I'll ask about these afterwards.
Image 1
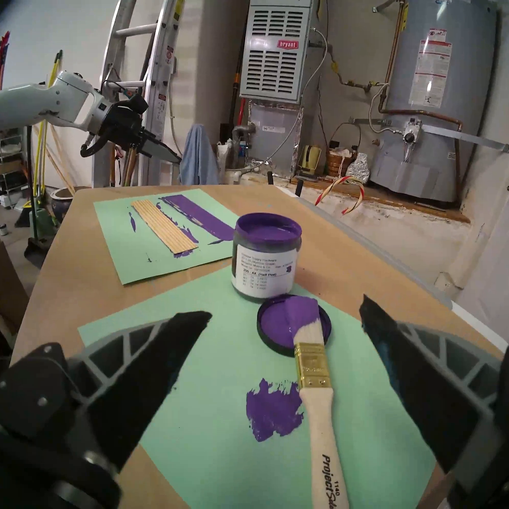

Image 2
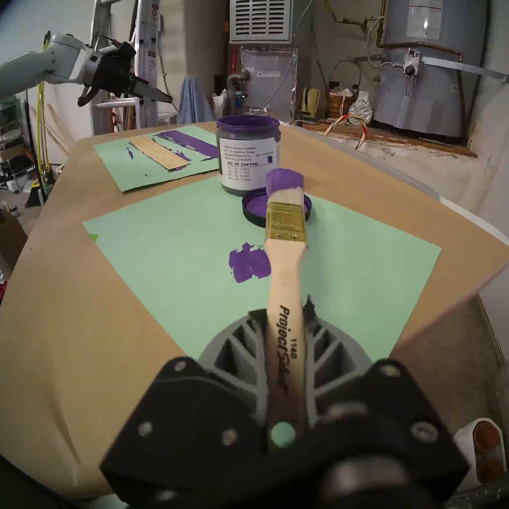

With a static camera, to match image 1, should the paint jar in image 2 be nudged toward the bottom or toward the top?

toward the bottom

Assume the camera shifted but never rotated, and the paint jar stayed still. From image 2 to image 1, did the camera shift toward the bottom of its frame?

no

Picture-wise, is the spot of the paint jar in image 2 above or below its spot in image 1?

above

